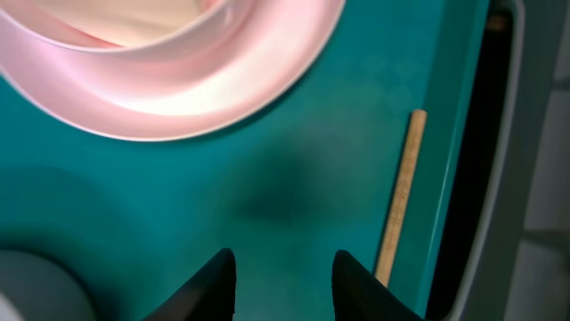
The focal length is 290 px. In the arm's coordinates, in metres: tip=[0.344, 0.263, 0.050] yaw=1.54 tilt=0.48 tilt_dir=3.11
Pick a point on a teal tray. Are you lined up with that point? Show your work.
Teal tray: pixel (270, 188)
Going straight down, the gripper lands at: (282, 232)
Error right in the picture: about -0.006 m
Error up in the picture: about 0.023 m
Picture right, in the arm's axes = (cos(yaw), sin(yaw)) = (cos(1.54), sin(1.54)) = (0.031, 1.000)
Picture up, in the arm's axes = (-sin(yaw), cos(yaw)) = (-1.000, 0.031)
Move = error right * picture right + error up * picture up = -0.006 * (0.031, 1.000) + 0.023 * (-1.000, 0.031) = (-0.023, -0.005) m
Target = tip + move = (0.344, 0.263) + (-0.023, -0.005) = (0.321, 0.258) m
Length of the move = sqrt((-0.023)^2 + (-0.005)^2) = 0.024 m
Lined up (within 0.02 m)? 0.024 >= 0.02, so no
